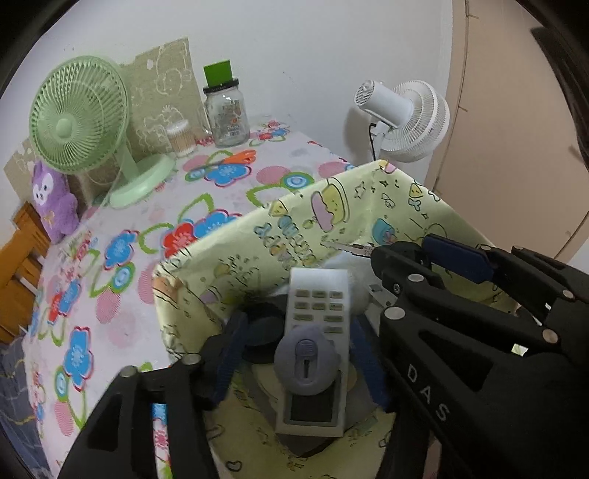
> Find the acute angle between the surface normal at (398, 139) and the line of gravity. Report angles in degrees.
64
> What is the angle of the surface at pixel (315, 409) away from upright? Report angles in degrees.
81
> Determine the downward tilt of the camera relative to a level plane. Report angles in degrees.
49
